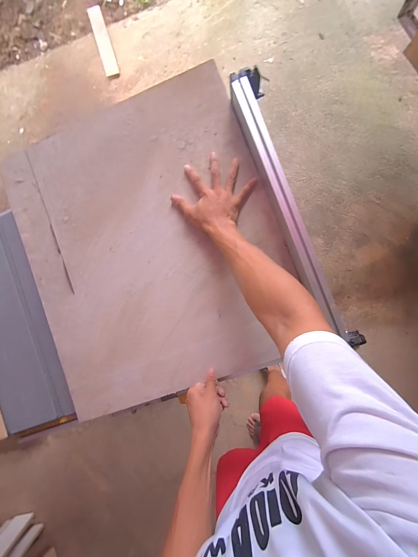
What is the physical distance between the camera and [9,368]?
62.9 centimetres

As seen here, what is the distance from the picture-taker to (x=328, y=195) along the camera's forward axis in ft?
4.389

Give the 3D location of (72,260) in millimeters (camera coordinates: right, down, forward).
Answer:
(-338, -44, 578)

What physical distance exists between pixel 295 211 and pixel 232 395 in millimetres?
1195

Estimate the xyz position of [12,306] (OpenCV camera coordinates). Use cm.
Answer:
(-52.6, 7.8, 62.9)

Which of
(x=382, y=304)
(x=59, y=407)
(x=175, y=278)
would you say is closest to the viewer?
(x=175, y=278)

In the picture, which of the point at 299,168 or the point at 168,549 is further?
the point at 299,168

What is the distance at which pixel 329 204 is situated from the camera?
52.69 inches

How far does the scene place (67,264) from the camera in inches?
22.85

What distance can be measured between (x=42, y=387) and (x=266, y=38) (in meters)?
2.310

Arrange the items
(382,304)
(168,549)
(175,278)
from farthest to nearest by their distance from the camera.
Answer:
(382,304)
(175,278)
(168,549)

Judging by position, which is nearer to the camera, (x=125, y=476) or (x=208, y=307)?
(x=208, y=307)

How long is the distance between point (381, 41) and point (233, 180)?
6.419 feet

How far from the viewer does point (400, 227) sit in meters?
1.274

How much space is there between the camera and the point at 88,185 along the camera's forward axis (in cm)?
58.3

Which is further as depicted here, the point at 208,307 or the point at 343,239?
the point at 343,239

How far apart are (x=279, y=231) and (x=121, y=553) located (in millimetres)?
2236

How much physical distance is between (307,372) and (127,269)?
1.490 feet

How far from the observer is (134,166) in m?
0.559

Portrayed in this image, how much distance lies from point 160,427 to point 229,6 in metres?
2.905

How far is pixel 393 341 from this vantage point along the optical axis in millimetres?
1223

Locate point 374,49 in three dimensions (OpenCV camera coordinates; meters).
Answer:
(1.085, -1.484, 1.480)

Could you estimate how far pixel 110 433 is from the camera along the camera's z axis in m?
1.452
